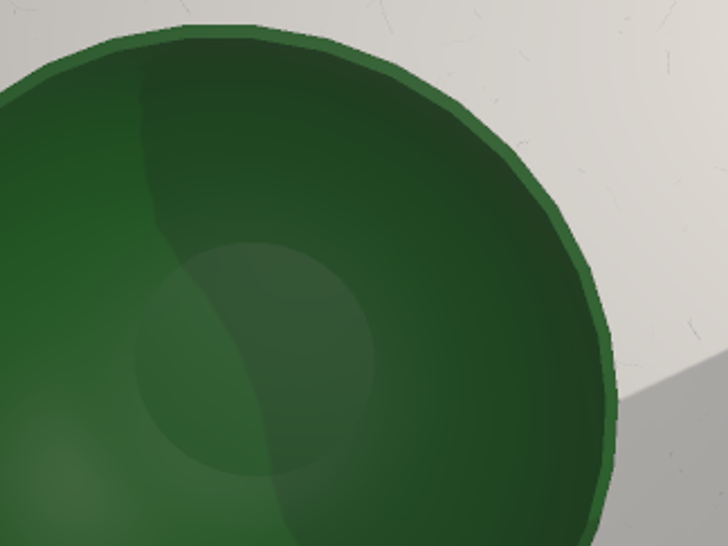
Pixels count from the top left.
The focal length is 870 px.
Question: What's the depth of the bowl @ [228, 385] in this frame?
[A] 40 cm
[B] 28 cm
[C] 57 cm
[D] 82 cm
Answer: B

Question: Point [1, 5] from the bowl @ [228, 385], distance?
[A] 28 cm
[B] 7 cm
[C] 14 cm
Answer: C

Question: In terms of distance to the camera, which is greater: point [99, 250] or point [95, 57]?
[A] point [95, 57]
[B] point [99, 250]
Answer: B

